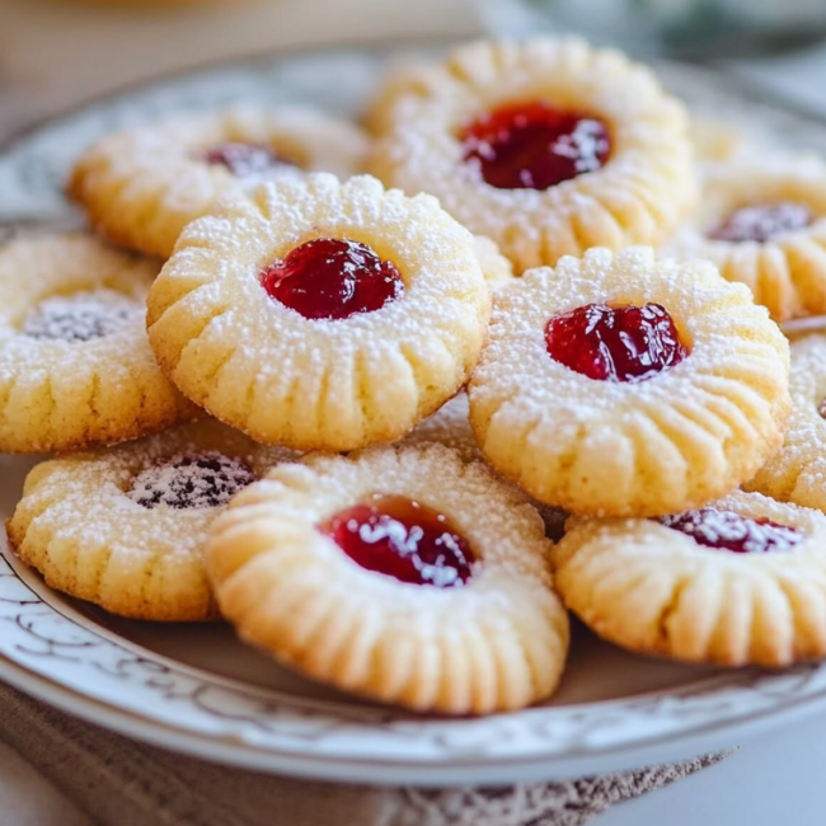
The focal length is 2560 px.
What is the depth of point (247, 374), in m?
0.397
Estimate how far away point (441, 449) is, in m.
0.407
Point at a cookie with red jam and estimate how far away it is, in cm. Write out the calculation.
Location: (397, 580)
Opposite edges: (215, 525), (567, 633)
Size in the image = √((567 − 215)² + (633 − 525)²) = 368 px
Actual size ≈ 5.4 cm
Distance = focal length × actual size ÷ size in the image = 2560 × 5.4 ÷ 368 = 37.6 cm
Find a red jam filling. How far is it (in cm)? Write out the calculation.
Location: (403, 541)
Opposite edges: (322, 521), (474, 566)
Size in the image = √((474 − 322)² + (566 − 521)²) = 159 px
Actual size ≈ 2.4 cm
Distance = focal length × actual size ÷ size in the image = 2560 × 2.4 ÷ 159 = 38.6 cm
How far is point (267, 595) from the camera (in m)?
0.371
